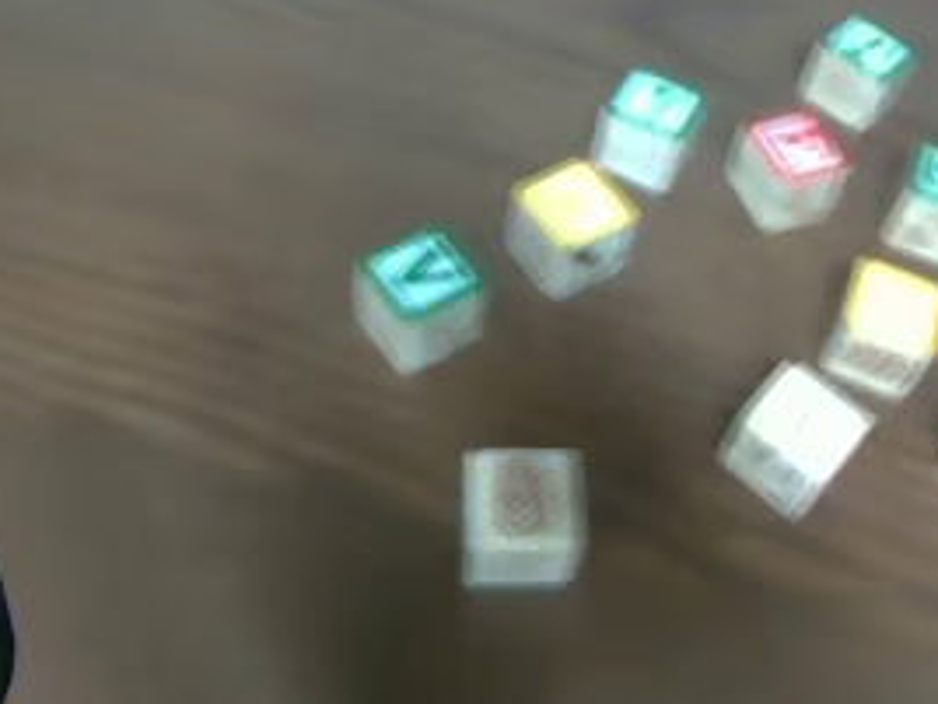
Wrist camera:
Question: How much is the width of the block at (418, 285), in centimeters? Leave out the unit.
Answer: 4.4

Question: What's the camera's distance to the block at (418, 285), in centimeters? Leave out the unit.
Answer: 36.4

